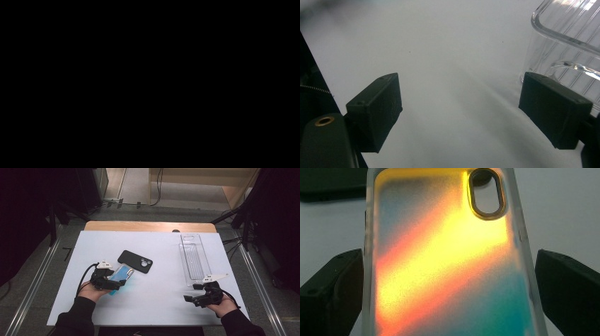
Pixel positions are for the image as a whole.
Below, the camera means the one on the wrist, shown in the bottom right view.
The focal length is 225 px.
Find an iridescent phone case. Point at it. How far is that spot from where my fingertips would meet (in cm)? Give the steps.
Where the fingertips would meet: at (445, 263), depth: about 11.2 cm
Iridescent phone case: at (450, 275), depth: about 8.6 cm
Forward = object depth - fingertip depth = 8.6 - 11.2 = -2.6 cm
Right of the fingertips: about -0.1 cm
Down from the fingertips: about 0.4 cm
Distance = sqrt(forward^2 + right^2 + down^2) = sqrt((-2.6)^2 + (-0.1)^2 + 0.4^2) = 2.6 cm
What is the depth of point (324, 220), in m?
0.16
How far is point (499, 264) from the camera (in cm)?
8.5
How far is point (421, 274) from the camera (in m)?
0.09
